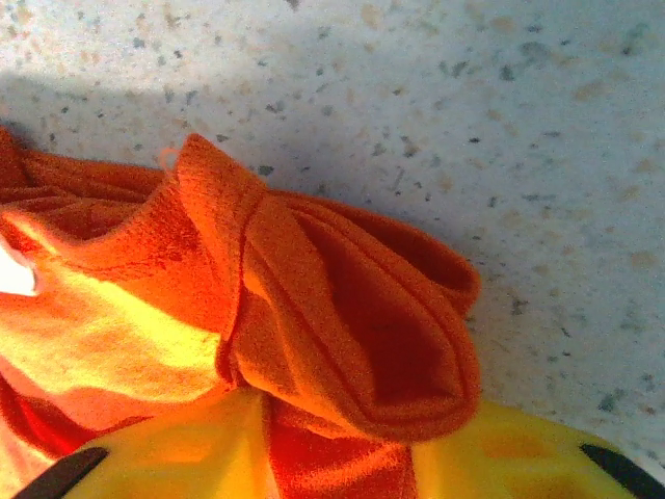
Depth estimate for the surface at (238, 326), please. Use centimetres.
7.8 centimetres
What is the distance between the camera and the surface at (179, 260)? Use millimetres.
78 millimetres
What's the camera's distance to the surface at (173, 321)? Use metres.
0.085 metres
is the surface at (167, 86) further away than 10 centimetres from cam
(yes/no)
no
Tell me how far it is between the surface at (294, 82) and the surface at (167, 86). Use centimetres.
3.0 centimetres
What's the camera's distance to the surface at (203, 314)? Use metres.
0.083 metres
